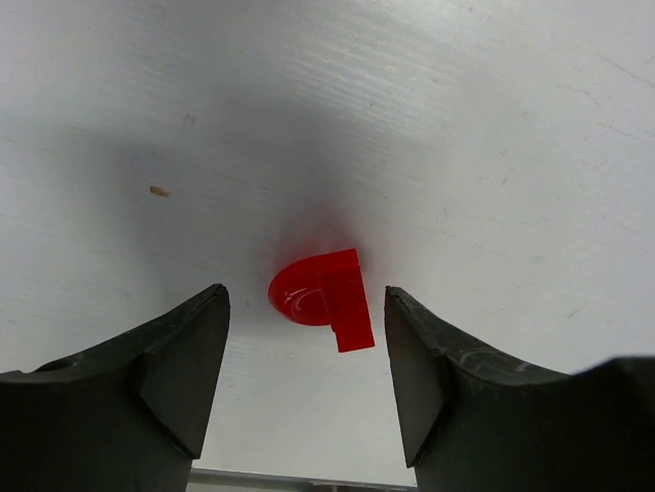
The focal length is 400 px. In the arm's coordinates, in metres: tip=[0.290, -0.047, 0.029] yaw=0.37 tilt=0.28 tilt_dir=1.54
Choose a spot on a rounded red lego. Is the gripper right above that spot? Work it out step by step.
Rounded red lego: at (322, 292)
Where the gripper would land: (305, 292)
Offset right in the picture ≈ 0.006 m
Offset up in the picture ≈ 0.003 m
Picture right, in the arm's axes = (cos(yaw), sin(yaw)) = (cos(0.37), sin(0.37)) = (0.932, 0.362)
Picture up, in the arm's axes = (-sin(yaw), cos(yaw)) = (-0.362, 0.932)
Move = offset right * picture right + offset up * picture up = 0.006 * (0.932, 0.362) + 0.003 * (-0.362, 0.932) = (0.005, 0.005) m
Goal = tip + move = (0.290, -0.047) + (0.005, 0.005) = (0.295, -0.042) m
Length of the move = sqrt(0.005^2 + 0.005^2) = 0.007 m
Lined up (within 0.02 m)? 0.007 < 0.02, so yes
